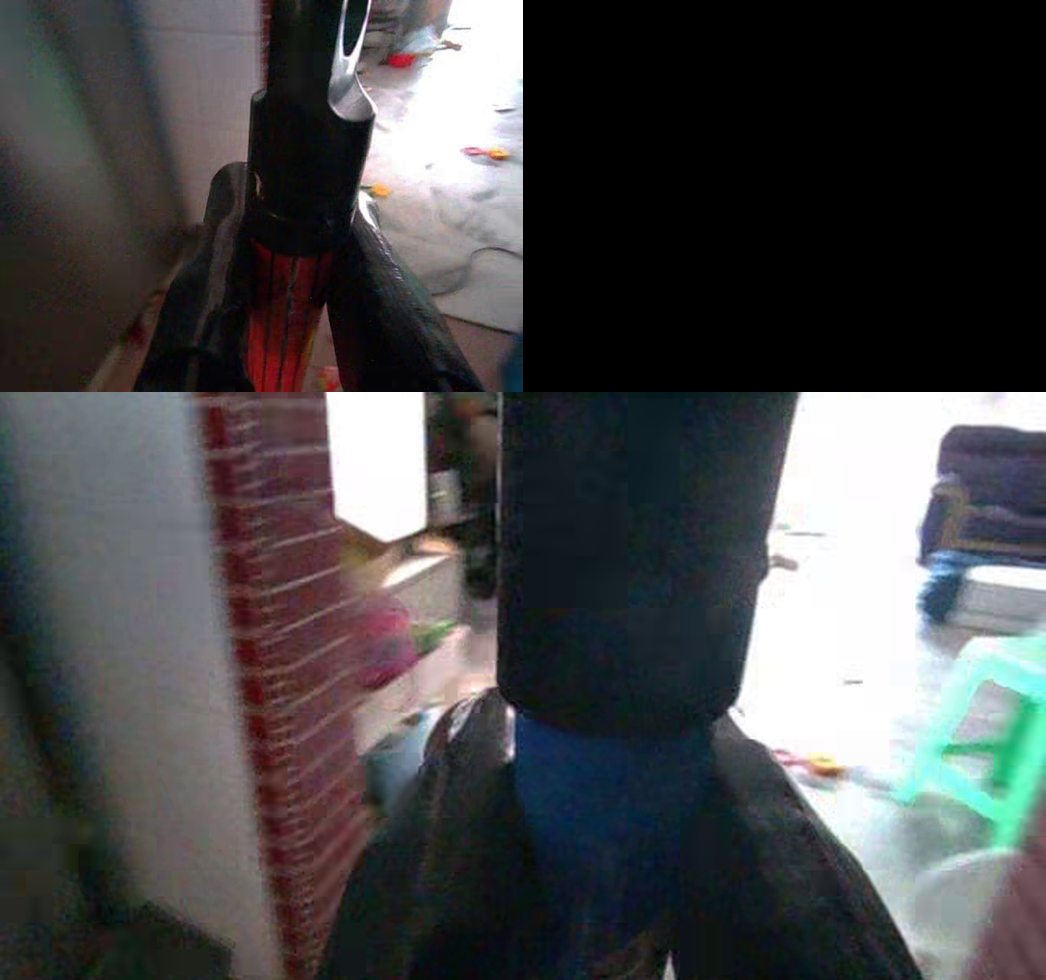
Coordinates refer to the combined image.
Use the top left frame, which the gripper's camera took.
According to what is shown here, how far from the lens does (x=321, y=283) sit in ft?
0.249

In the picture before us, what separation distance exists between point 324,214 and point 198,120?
894 millimetres

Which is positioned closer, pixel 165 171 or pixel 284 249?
pixel 284 249

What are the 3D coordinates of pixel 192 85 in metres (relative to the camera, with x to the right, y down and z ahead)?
(-0.187, -0.275, 0.861)

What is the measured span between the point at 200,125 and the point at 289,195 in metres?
0.898

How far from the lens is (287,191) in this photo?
6.2cm

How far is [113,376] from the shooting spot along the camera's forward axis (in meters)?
0.851

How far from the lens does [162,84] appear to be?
0.886 m

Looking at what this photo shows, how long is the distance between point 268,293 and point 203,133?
2.927ft

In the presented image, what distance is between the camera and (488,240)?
48.92 inches

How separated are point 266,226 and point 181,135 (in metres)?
0.942

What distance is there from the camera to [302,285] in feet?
0.243

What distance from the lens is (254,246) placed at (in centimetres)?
7.1

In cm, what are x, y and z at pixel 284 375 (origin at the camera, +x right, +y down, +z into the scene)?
(0.6, 5.4, 9.9)

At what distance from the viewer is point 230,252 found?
6.7 cm

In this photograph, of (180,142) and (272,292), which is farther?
(180,142)

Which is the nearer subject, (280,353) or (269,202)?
(269,202)

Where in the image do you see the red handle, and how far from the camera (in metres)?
[291,326], 0.081 metres
